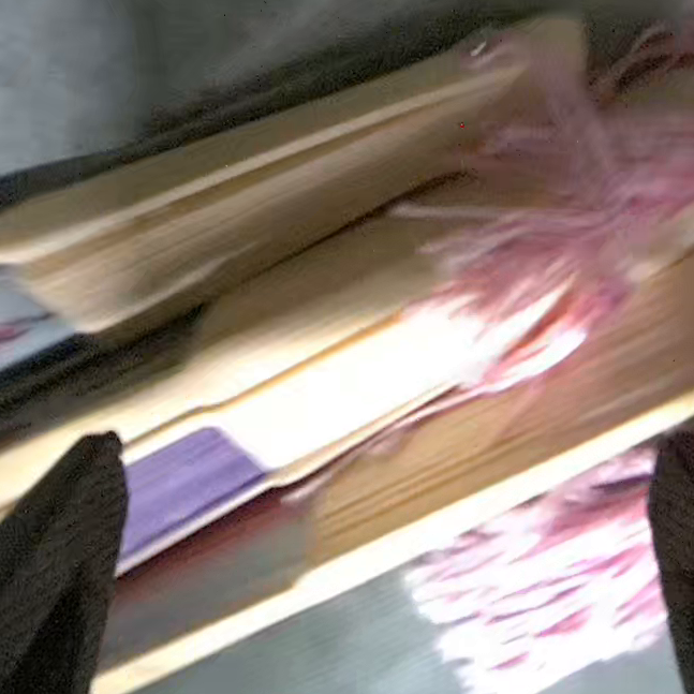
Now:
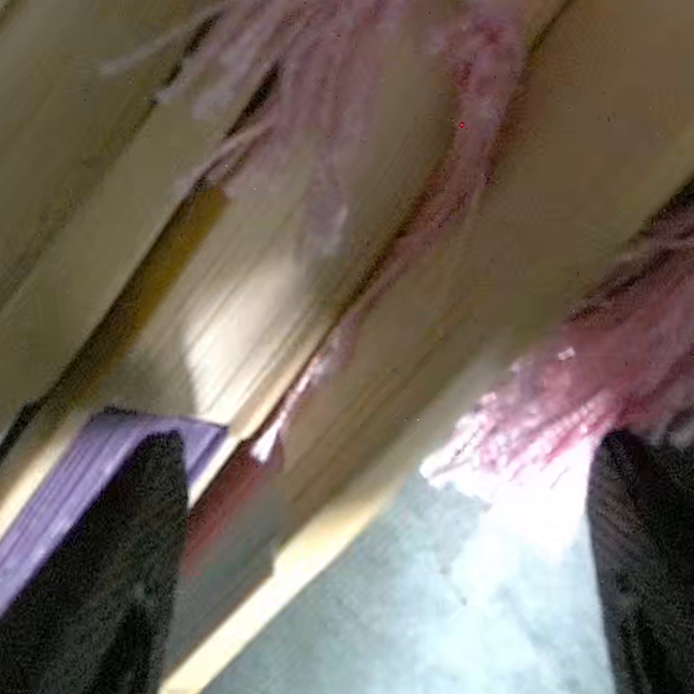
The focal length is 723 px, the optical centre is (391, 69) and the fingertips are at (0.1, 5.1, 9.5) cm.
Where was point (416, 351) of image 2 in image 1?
[453, 467]
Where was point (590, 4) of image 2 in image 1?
[656, 294]
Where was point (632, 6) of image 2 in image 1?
[681, 306]
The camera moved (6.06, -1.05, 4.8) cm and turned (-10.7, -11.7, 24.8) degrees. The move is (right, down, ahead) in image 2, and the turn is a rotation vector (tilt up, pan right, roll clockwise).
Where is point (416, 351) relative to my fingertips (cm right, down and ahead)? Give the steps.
Same point in image 1: (453, 467)
Lens distortion: small
With the camera's turn undone = (453, 467) rotated by (10.7, 11.7, -24.8) degrees = (725, 236)
Parallax in x = 725 − 416 = 309 px
Pixels from centre = 725 − 391 = 334 px
Depth = (focal length × move right − pixels from centre × move ahead) / parallax = (723 × 6.06 − 334 × 4.8) / 309 = (4381.38 − 1603.2) / 309 = 2778.18 / 309 = 9.0 cm
Right of the camera ≈ 0.3 cm
Down from the camera ≈ 3.3 cm
Offset = (right, down, depth) − fingertips = (0.3, 3.3, 9.0) − (0.1, 5.1, 9.5) = (0.2, -1.8, -0.5) cm
Between the fingers? no
